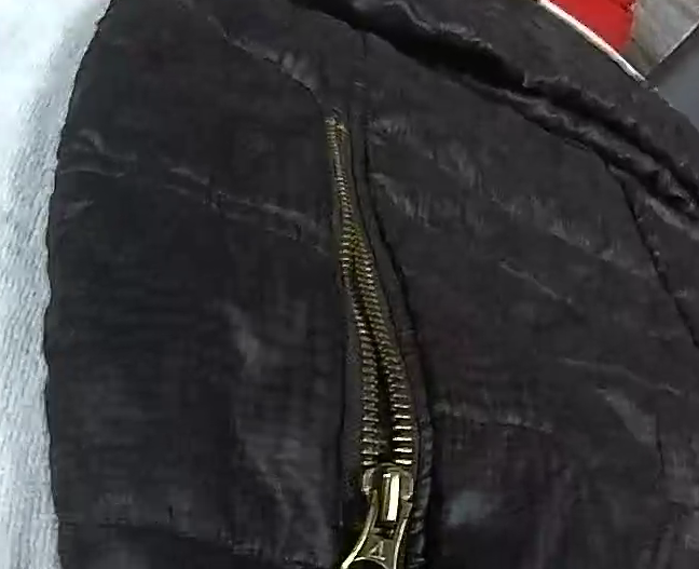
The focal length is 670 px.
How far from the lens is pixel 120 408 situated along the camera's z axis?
0.10 meters

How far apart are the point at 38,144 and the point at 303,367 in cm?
10.6

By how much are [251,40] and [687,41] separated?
45.97 inches

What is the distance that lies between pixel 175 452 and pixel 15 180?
9.7cm

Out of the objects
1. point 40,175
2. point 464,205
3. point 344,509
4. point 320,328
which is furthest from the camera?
point 464,205

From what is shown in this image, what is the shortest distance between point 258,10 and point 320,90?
44mm

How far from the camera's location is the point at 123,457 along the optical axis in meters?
0.10

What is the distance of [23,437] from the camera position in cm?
11.9

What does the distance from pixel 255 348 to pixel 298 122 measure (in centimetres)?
8.1

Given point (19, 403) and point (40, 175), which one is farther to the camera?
point (40, 175)

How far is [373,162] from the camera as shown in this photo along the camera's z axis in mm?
202

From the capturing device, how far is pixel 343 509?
0.363 ft

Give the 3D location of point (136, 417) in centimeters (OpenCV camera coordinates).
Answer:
(-3.6, 2.2, 10.5)

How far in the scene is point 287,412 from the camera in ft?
0.38

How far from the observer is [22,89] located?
18.1 centimetres

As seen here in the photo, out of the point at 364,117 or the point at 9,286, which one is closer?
the point at 9,286

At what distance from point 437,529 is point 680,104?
129.4 cm

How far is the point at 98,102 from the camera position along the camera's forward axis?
0.15 meters

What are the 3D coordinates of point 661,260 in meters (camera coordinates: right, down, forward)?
(0.141, -0.019, 0.278)

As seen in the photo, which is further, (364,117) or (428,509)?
(364,117)

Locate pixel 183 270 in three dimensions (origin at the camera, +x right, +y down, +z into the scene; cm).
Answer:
(-3.2, -0.3, 12.9)

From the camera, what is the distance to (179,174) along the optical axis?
0.14 metres

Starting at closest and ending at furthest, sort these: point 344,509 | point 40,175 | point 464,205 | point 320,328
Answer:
point 344,509 → point 320,328 → point 40,175 → point 464,205
